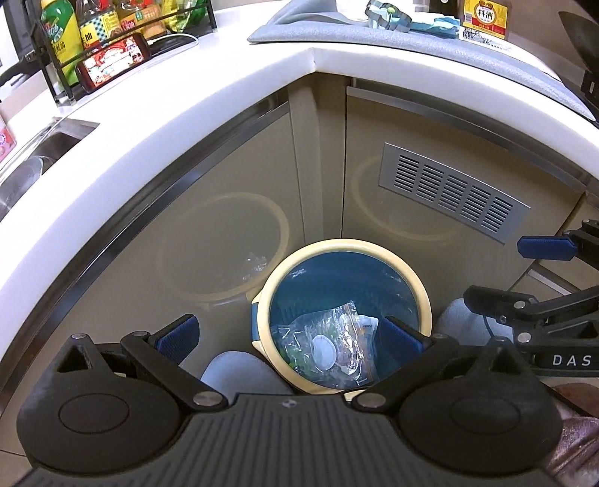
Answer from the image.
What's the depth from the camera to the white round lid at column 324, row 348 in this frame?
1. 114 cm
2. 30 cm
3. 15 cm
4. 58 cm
4.
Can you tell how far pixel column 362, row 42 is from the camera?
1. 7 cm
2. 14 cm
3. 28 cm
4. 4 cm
3.
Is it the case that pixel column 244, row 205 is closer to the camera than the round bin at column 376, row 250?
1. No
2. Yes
2.
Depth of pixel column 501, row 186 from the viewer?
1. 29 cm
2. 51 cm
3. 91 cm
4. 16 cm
1.
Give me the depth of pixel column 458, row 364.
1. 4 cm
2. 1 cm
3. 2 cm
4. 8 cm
4.
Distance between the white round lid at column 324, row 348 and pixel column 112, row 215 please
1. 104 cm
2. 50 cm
2.
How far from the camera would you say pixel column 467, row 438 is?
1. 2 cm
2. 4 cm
2.
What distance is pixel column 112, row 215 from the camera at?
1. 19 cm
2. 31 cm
1.
